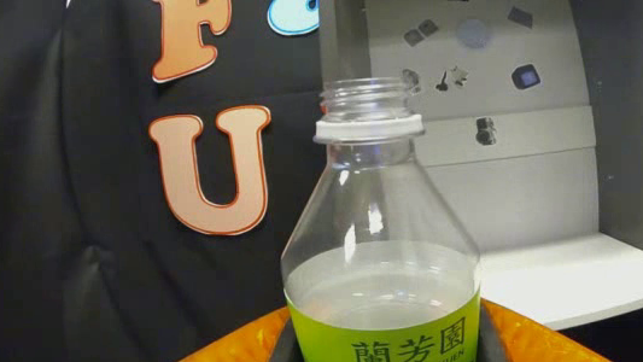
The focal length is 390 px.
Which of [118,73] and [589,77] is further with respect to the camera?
[118,73]

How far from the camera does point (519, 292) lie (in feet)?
1.22

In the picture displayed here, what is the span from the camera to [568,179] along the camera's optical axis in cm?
53.3

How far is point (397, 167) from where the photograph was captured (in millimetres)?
107

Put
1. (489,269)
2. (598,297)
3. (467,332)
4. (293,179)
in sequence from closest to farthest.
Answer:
1. (467,332)
2. (598,297)
3. (489,269)
4. (293,179)

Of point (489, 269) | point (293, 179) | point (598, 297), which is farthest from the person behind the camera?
point (293, 179)

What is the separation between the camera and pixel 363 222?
0.10 meters

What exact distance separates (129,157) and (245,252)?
0.38m

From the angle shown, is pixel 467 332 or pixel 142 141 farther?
pixel 142 141

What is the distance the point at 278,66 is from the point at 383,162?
0.71 metres

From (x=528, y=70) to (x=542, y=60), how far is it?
33 millimetres

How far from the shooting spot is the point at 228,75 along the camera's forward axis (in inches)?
30.91

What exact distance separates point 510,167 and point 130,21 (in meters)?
0.96

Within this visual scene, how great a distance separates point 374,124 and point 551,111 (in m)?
0.56

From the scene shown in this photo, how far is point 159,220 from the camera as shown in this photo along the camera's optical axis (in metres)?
0.87

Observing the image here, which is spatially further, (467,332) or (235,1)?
(235,1)

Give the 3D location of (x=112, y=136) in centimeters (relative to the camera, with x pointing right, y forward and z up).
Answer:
(-52.6, 85.7, 10.2)

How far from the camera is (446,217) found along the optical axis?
0.11 metres

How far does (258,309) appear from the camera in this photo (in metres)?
0.85

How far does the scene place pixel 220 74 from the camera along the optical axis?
2.590 feet

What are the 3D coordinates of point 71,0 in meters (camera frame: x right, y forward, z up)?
(-0.761, 0.826, 0.535)

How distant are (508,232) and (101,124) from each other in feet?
3.07

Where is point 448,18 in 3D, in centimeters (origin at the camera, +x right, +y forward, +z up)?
(20.3, 55.5, 30.1)
